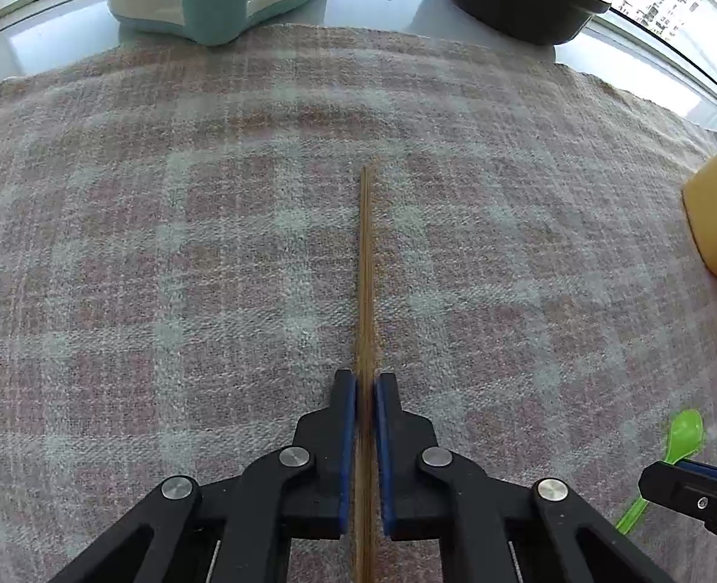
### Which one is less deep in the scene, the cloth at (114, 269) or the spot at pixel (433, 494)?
the spot at pixel (433, 494)

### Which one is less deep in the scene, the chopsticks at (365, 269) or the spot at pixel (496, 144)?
the chopsticks at (365, 269)

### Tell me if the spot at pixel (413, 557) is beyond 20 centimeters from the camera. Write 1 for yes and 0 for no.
0

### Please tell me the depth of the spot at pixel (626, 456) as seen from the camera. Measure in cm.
about 13.6 centimeters

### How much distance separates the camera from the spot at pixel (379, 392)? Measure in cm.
about 10.7 centimeters

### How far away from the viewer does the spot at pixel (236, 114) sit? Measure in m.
about 0.158 meters

